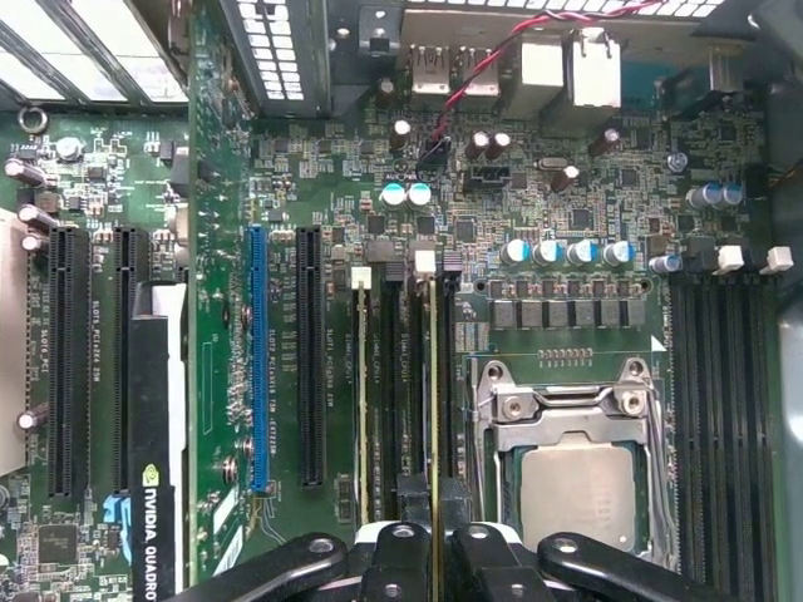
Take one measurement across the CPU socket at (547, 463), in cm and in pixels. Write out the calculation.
Real size ≈ 7.5 cm
Edge pixels: (474, 464), (666, 462)
Size in the image = √((666 − 474)² + (464 − 462)²) = 192 px
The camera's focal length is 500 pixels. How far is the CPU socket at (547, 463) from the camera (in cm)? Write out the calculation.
Depth = focal length × real size ÷ size in the image = 500 × 7.5 ÷ 192 = 19.5 cm
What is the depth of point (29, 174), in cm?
16.6
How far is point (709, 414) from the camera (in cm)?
19.4
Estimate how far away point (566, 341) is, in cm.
19.1
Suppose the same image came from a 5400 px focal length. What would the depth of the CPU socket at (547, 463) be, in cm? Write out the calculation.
Depth = focal length × real size ÷ size in the image = 5400 × 7.5 ÷ 192 = 210.9 cm
